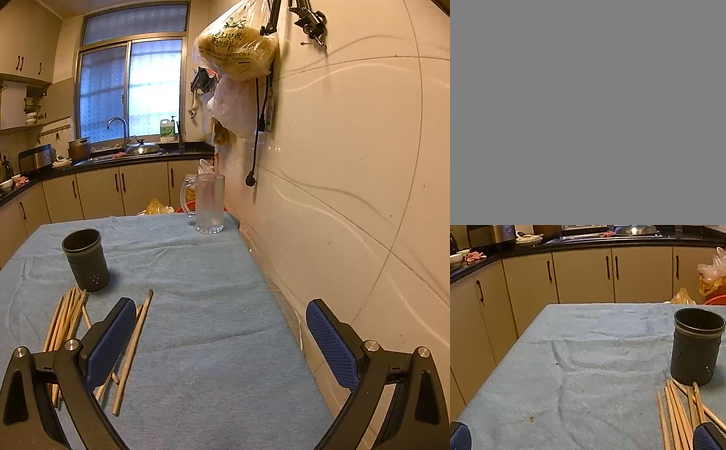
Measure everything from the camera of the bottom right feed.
The Euclidean distance from the surface at (578, 267) to the surface at (723, 420) measures 1.4 metres.
Checking the surface at (578, 267) against the surface at (657, 343), the farther from the camera turns out to be the surface at (578, 267).
The camera's distance to the surface at (723, 420) comes out to 0.3 metres.
Measured from the camera, the surface at (473, 363) is 1.3 metres away.
Seen from the camera, the surface at (692, 295) lies at a depth of 1.5 metres.
From the viewpoint of this photo, the surface at (693, 282) is 1.5 metres away.
